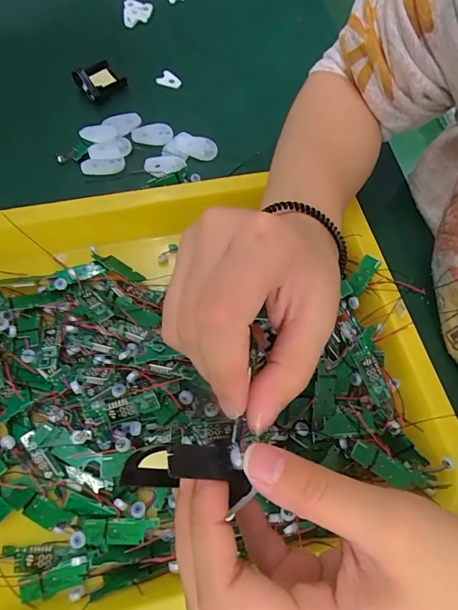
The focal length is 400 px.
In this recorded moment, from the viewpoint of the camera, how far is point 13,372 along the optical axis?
25.3 centimetres

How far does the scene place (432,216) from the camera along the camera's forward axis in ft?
1.04

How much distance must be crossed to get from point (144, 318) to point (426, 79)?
228mm

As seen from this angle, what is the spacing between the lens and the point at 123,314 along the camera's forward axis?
26.3cm

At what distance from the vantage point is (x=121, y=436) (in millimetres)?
234

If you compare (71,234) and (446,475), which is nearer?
(446,475)

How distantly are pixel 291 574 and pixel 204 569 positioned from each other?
0.06 m

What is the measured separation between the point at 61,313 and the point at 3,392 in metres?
0.06

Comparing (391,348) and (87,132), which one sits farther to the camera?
(87,132)

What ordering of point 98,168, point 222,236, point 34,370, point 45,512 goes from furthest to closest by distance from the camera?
point 98,168, point 34,370, point 45,512, point 222,236

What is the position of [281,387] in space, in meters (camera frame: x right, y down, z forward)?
(0.020, 0.031, 0.148)

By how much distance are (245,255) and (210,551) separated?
9.5 centimetres

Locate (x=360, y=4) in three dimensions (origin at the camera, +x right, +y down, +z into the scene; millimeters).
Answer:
(83, -188, 249)

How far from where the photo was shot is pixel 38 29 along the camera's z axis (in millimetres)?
418

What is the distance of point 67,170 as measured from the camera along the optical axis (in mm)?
339

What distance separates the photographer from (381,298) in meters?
0.27

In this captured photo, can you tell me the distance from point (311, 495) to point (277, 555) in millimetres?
57

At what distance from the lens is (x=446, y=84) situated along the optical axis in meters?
0.24

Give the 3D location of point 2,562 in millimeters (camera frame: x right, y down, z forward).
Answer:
(-124, 141, 218)

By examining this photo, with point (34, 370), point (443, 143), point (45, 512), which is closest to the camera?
point (45, 512)

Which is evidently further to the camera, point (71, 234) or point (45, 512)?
point (71, 234)

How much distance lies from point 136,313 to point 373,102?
0.21 metres

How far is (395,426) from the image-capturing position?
242mm
